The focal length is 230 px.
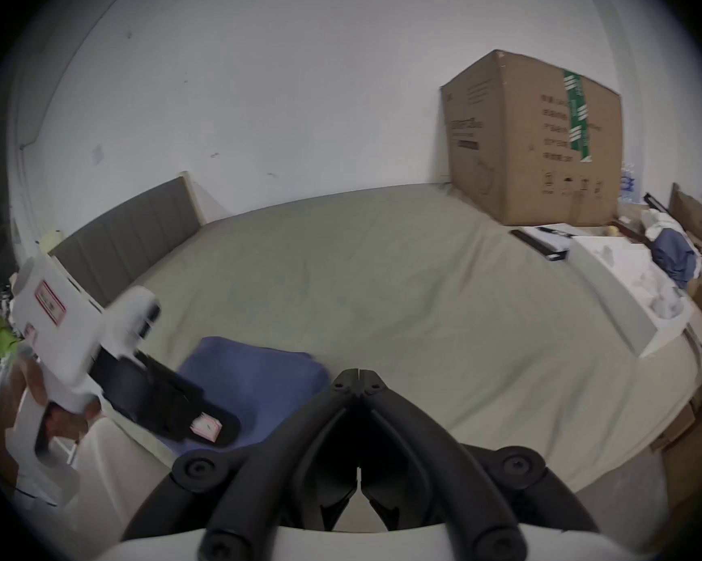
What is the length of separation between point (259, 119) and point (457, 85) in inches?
37.48

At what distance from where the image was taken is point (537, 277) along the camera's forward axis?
0.344 metres

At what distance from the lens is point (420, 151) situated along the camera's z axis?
38.90 inches

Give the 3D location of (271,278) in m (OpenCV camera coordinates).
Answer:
(-0.180, -0.005, 0.503)

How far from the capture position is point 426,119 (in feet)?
2.922

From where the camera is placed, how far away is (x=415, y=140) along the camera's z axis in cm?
95.7

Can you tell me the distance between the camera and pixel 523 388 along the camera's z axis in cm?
19.9

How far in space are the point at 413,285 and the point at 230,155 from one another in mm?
1256

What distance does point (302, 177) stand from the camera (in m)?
1.124

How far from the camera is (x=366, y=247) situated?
1.783 ft

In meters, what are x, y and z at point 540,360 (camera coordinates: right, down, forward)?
(0.242, 0.104, 0.219)

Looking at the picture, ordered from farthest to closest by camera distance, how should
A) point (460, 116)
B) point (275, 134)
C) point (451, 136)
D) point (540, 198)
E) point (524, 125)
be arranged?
point (275, 134) → point (451, 136) → point (460, 116) → point (540, 198) → point (524, 125)

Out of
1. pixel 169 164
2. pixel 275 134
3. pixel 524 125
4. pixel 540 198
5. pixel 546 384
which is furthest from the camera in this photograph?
pixel 169 164

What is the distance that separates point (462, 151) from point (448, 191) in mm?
184

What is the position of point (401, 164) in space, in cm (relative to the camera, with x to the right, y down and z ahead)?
(24.9, -57.6, 103.7)

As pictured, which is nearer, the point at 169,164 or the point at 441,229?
the point at 441,229

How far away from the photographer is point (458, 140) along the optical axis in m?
0.788

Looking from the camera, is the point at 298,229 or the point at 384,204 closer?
the point at 298,229

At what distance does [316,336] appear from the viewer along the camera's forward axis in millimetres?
335

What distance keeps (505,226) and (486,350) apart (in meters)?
0.445

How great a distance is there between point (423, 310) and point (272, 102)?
47.61 inches

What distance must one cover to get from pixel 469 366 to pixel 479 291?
0.500 ft

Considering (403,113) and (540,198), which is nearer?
(540,198)
